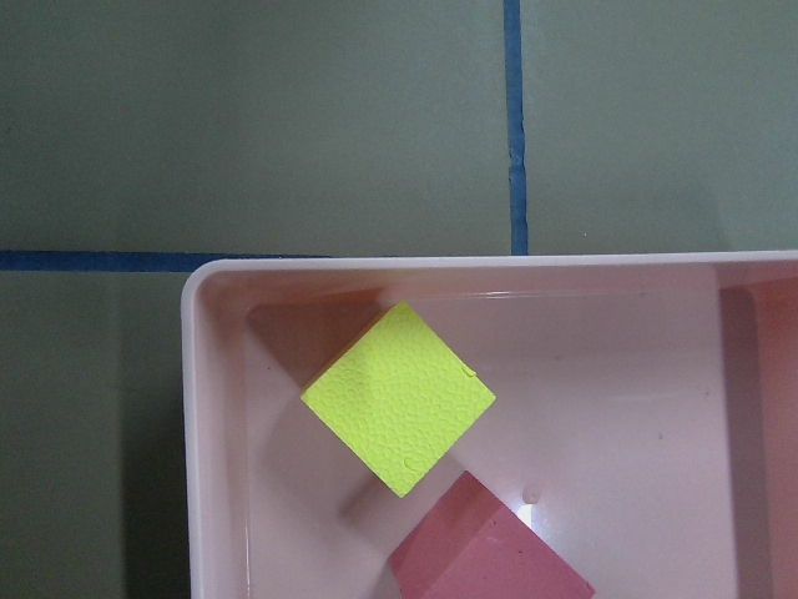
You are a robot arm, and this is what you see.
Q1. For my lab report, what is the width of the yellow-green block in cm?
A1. 6.1 centimetres

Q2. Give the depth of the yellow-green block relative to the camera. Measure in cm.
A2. 25.2 centimetres

